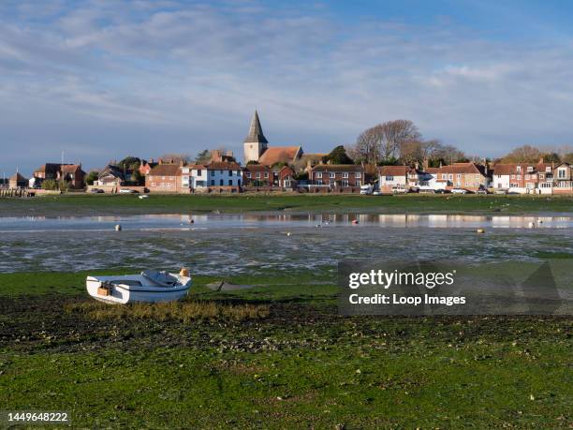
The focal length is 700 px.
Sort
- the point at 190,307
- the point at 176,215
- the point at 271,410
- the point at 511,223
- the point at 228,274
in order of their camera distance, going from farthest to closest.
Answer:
1. the point at 176,215
2. the point at 511,223
3. the point at 228,274
4. the point at 190,307
5. the point at 271,410

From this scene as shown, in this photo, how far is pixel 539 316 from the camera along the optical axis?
1961 cm

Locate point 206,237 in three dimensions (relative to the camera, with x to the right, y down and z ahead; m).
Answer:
(-5.26, 1.48, 46.31)

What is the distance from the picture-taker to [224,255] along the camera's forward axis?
3600 cm

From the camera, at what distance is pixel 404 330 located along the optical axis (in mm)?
17125

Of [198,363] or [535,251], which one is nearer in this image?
[198,363]

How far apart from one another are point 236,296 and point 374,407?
12782mm

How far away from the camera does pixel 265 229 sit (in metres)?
54.1

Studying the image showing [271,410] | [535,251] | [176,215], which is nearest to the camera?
[271,410]

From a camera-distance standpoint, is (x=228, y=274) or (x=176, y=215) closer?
(x=228, y=274)

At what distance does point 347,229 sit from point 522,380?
42.2 metres

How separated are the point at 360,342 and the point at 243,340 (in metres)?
2.62

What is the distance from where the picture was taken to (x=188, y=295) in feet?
76.2

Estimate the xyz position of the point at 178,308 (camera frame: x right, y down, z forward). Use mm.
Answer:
(-3075, 2663, 20047)

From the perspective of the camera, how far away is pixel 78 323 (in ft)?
59.2

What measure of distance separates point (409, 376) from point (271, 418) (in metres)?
3.29

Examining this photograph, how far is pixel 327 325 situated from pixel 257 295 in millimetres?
6052

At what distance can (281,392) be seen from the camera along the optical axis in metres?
11.7

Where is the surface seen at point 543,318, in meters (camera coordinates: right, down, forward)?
(7.01, 2.81, 19.23)

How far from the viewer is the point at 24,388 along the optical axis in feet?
38.8

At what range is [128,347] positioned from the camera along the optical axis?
15219mm

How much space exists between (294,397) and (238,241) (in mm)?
32124

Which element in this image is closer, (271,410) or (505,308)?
(271,410)
